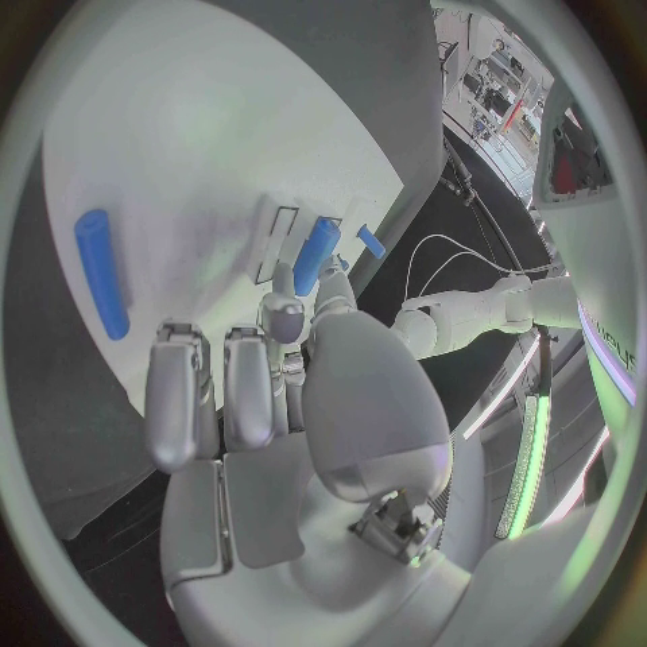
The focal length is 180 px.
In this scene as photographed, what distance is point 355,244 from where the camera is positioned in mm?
267

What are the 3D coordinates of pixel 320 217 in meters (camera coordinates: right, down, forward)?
(0.003, -0.063, 0.128)

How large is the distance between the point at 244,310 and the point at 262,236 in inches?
2.79

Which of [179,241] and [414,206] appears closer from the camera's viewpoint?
[179,241]

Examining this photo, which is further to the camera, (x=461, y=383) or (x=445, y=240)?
(x=461, y=383)

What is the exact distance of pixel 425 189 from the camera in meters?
0.40

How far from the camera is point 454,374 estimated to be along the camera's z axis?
2.835 feet

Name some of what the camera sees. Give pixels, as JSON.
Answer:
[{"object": "blue cylinder", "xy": [101, 270]}]

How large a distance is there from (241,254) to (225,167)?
0.172 ft

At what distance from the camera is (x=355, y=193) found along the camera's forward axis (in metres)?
0.17

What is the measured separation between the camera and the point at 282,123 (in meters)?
0.07

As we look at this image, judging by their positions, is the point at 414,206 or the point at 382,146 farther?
the point at 414,206

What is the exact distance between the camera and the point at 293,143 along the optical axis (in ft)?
0.28

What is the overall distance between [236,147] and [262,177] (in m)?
0.02

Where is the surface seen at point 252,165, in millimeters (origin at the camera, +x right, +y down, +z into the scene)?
(-33, -66, 78)

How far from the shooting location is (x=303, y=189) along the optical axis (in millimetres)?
118

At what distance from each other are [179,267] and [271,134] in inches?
2.99

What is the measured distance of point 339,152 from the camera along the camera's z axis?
11.5 cm
